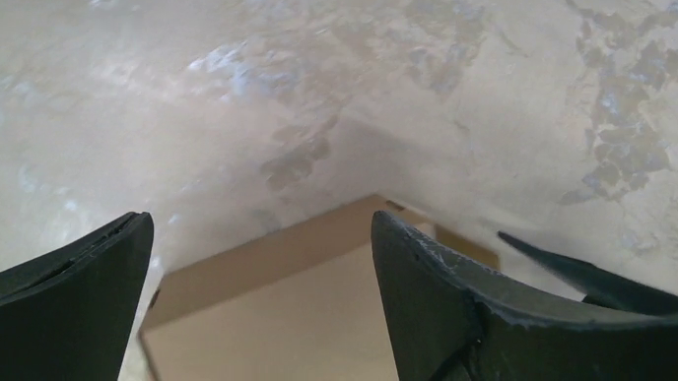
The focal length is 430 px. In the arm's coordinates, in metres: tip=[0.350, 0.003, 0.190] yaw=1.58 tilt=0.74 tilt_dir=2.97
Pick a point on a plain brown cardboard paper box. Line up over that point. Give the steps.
Plain brown cardboard paper box: at (265, 314)
Spot straight below the gripper: (231, 158)
Gap right in the picture ≈ 0.013 m
Gap up in the picture ≈ -0.078 m
Picture right, in the arm's axes = (cos(yaw), sin(yaw)) = (cos(1.58), sin(1.58)) = (-0.009, 1.000)
Picture up, in the arm's axes = (-sin(yaw), cos(yaw)) = (-1.000, -0.009)
Move = gap right · picture right + gap up · picture up = 0.013 · (-0.009, 1.000) + (-0.078) · (-1.000, -0.009) = (0.078, 0.014) m
Goal = tip + move = (0.350, 0.003) + (0.078, 0.014) = (0.428, 0.017) m
Distance to move = √(0.078² + 0.014²) = 0.079 m
Lined up before the move (within 0.02 m)? 0.079 ≥ 0.02, so no
